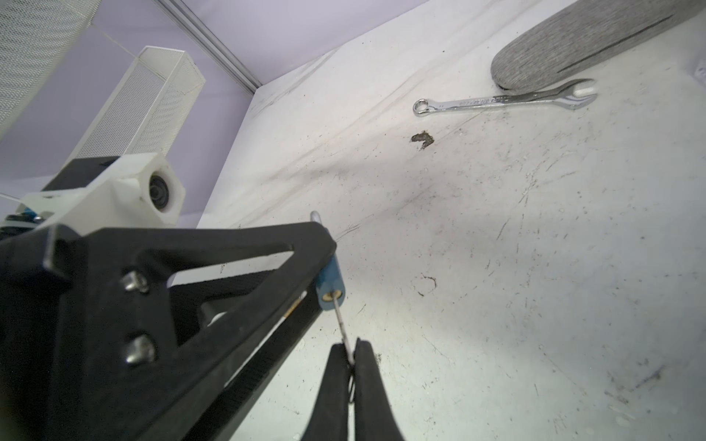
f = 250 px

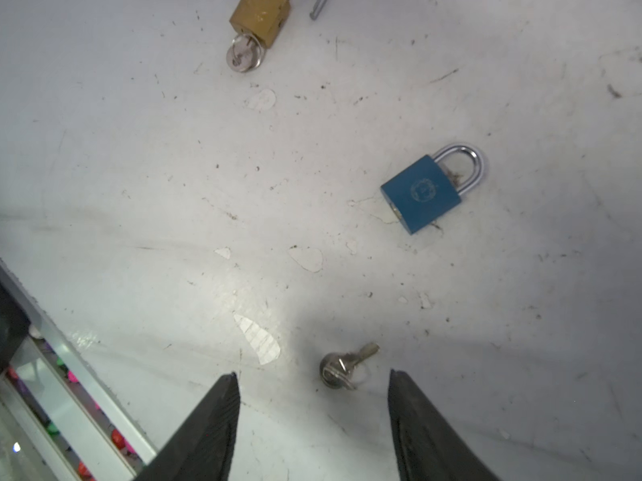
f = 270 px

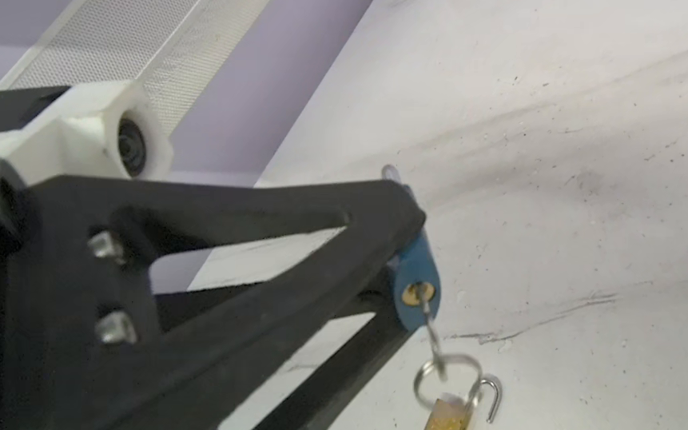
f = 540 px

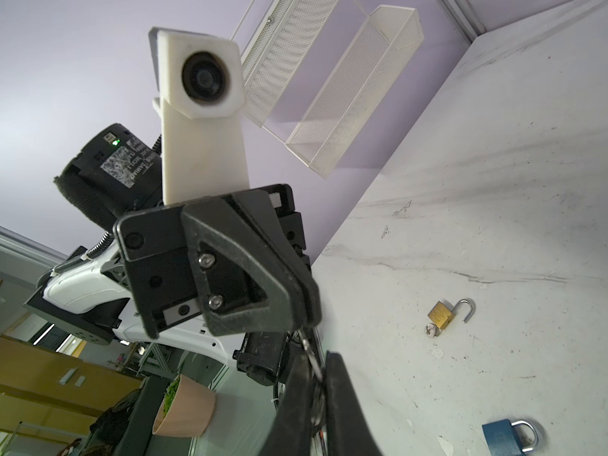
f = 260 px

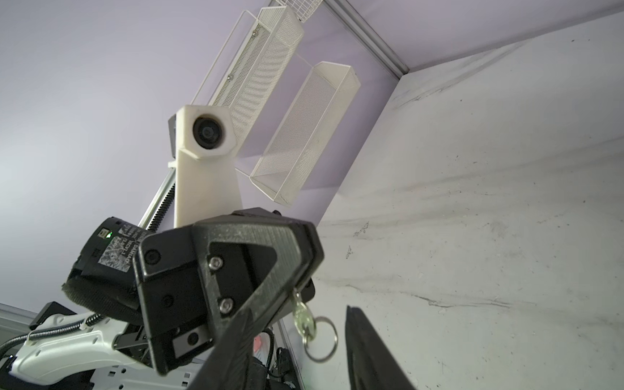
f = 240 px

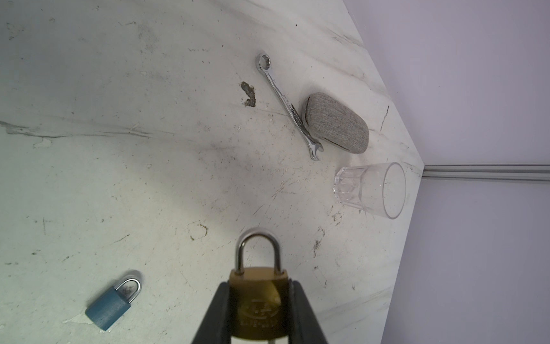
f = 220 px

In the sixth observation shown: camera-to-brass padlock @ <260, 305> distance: 7.7 centimetres
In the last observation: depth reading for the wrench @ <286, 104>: 31.8 centimetres
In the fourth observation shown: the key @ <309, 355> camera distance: 9.0 centimetres
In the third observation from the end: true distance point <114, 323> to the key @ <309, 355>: 43.6 centimetres
